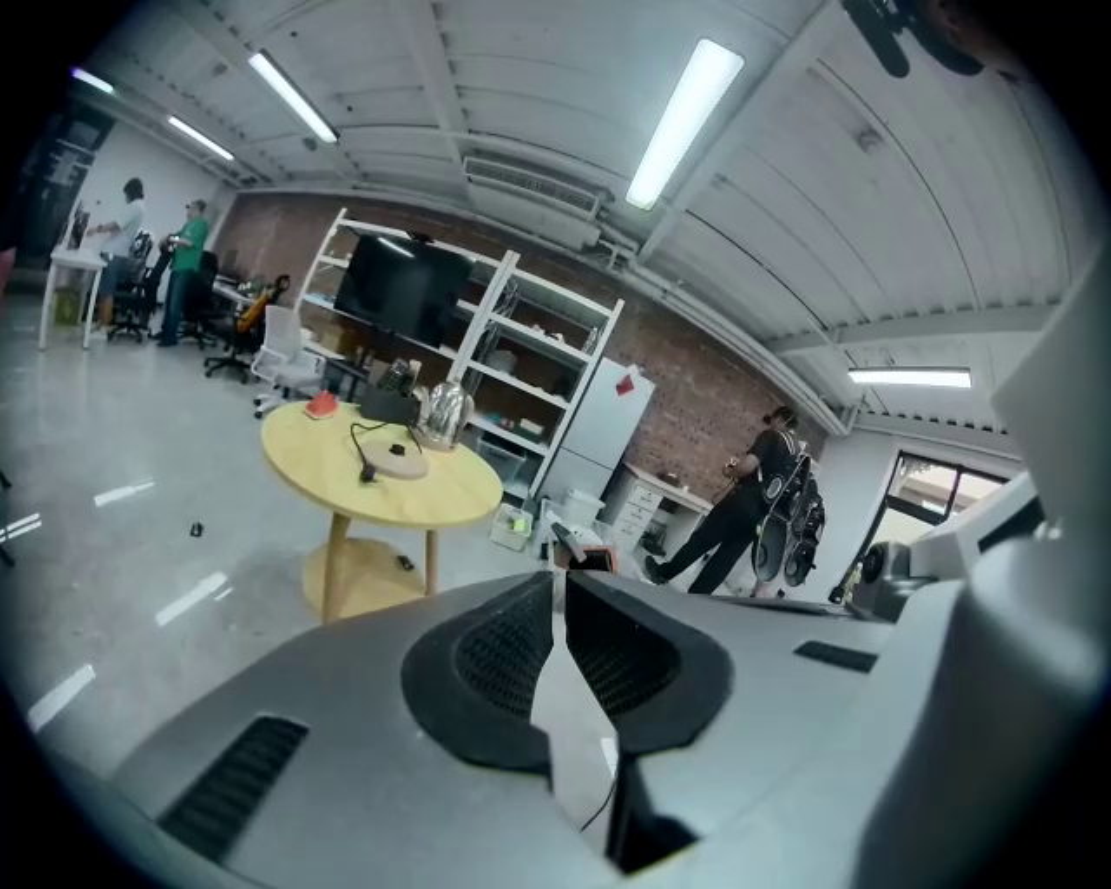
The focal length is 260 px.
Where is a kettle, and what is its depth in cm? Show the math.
Position in the image: (445, 412)
Edges: (419, 415), (469, 415)
Size in pixels = 469 - 419 = 50 px
True size ≈ 14.5 cm
Depth = focal length × true size / size in pixels = 260 × 14.5 / 50 = 75.4 cm
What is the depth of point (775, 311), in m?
2.14
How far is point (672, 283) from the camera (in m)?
2.21
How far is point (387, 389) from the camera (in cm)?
70.6
